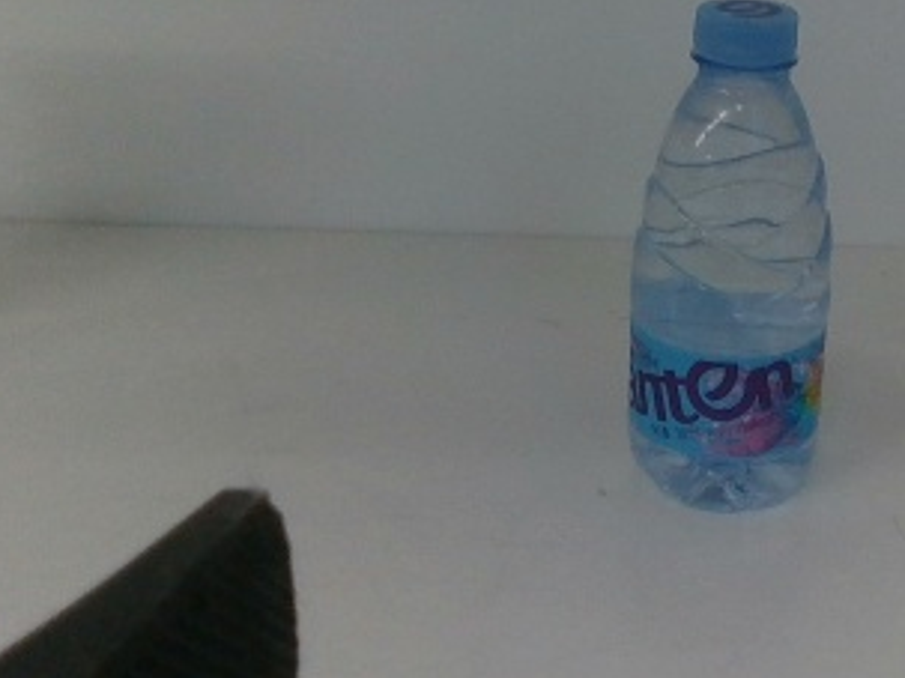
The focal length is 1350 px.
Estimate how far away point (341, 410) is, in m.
0.513
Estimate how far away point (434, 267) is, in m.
0.641
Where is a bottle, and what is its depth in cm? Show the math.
Position in the image: (733, 237)
Endpoints: (720, 509), (744, 2)
Span in the image = sqrt((744 - 720)**2 + (509 - 2)**2) = 508 px
Real span ~ 16.9 cm
Depth = focal length * real span / span in the image = 1350 * 16.9 / 508 = 44.9 cm
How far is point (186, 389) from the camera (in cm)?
52.5
